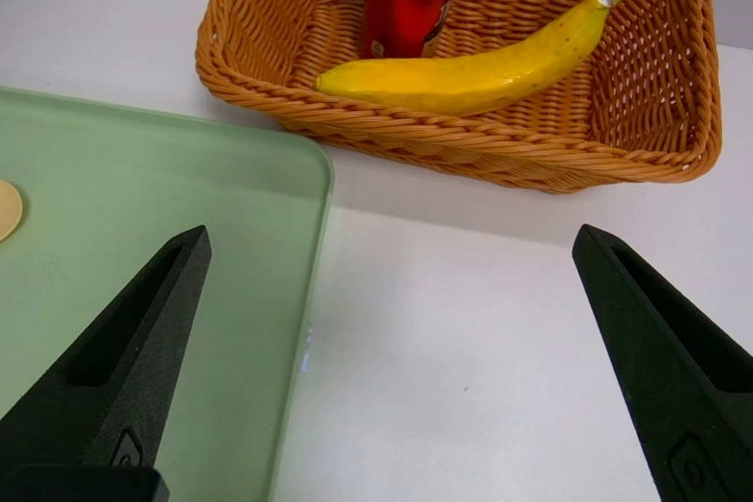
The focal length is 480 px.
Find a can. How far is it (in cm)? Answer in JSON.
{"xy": [405, 16], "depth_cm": 30.1}
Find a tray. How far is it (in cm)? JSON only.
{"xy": [127, 174], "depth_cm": 32.8}
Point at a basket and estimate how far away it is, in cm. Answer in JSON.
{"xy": [621, 124], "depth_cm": 32.3}
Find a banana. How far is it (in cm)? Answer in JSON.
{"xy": [471, 84], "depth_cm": 31.9}
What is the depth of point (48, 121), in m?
0.338
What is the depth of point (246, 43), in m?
0.304
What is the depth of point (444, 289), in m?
0.314
